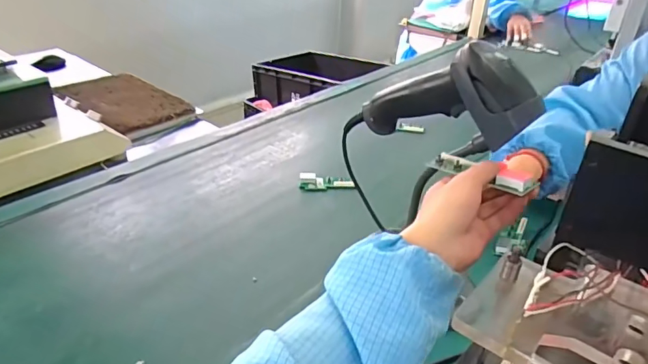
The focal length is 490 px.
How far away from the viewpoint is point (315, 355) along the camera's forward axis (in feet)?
0.99

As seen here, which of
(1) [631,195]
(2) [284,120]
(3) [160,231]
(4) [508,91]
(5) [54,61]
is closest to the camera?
(1) [631,195]

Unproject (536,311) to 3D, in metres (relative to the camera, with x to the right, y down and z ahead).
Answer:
(0.134, 0.082, 0.306)

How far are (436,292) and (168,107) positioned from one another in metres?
0.92

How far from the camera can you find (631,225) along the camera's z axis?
311 mm

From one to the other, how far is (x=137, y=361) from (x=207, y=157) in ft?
1.47

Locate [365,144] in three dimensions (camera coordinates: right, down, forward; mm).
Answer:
(80, -71, 926)

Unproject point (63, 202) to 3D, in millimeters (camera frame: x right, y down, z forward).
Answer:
(-396, 31, 738)

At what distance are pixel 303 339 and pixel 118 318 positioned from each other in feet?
1.06

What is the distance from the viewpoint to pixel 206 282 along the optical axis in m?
0.59

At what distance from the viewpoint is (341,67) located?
8.037 ft

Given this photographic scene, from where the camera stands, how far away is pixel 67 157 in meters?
0.87

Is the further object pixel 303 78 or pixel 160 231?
pixel 303 78

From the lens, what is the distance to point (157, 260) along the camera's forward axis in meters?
0.63

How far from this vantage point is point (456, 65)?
43.4cm

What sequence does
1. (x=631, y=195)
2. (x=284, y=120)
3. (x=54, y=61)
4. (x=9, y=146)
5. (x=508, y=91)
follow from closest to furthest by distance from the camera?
(x=631, y=195), (x=508, y=91), (x=9, y=146), (x=284, y=120), (x=54, y=61)

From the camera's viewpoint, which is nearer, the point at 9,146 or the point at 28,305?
the point at 28,305

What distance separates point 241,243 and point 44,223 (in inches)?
11.30

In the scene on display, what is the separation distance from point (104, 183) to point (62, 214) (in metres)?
0.10

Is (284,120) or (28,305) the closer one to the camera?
(28,305)

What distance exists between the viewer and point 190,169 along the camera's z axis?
83.8cm

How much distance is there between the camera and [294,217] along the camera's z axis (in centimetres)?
72.3

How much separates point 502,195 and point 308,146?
1.710 feet
